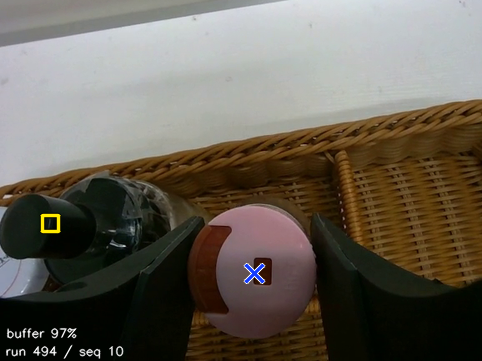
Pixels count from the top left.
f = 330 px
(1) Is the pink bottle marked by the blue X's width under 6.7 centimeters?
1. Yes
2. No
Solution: 1.
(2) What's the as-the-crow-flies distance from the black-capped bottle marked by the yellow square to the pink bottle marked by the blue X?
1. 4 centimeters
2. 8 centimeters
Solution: 2.
